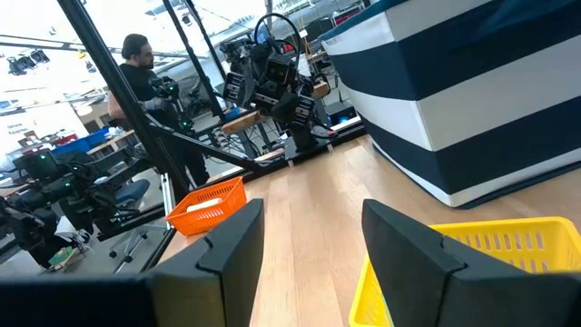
**fingertips to the yellow basket at (x=536, y=243) under 300 mm?**
Yes

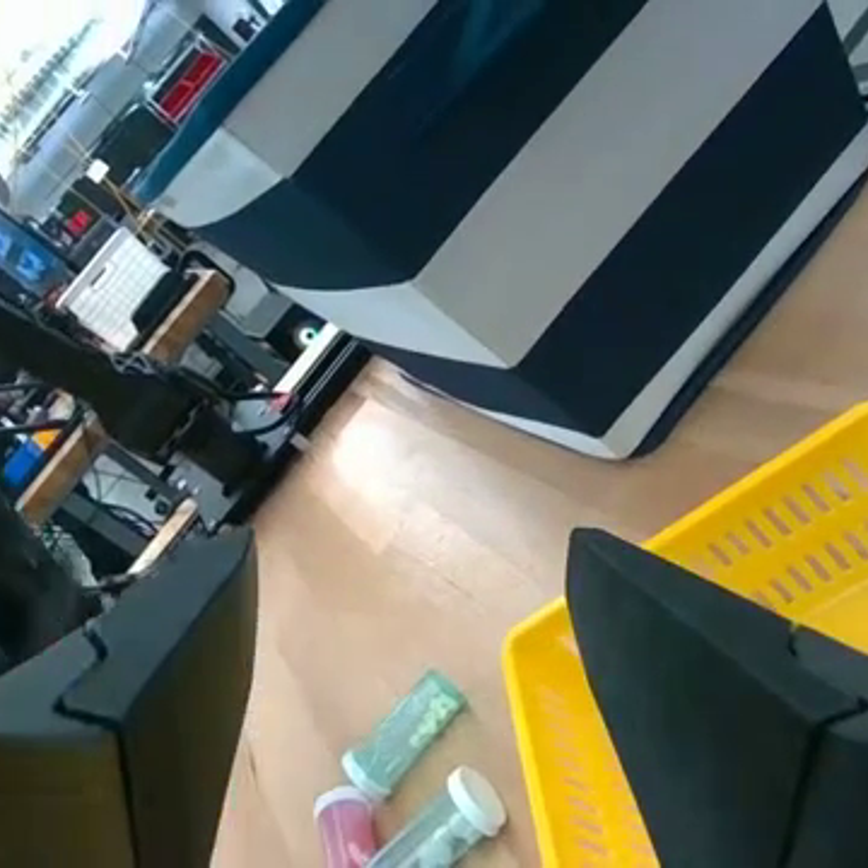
**fingertips to the yellow basket at (x=864, y=538) under 100 mm?**
No

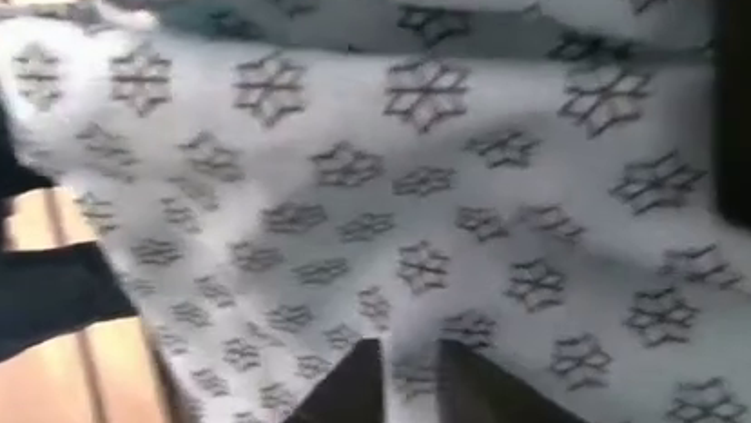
**fingertips to the cloth at (x=405, y=171) under 19 mm?**
No

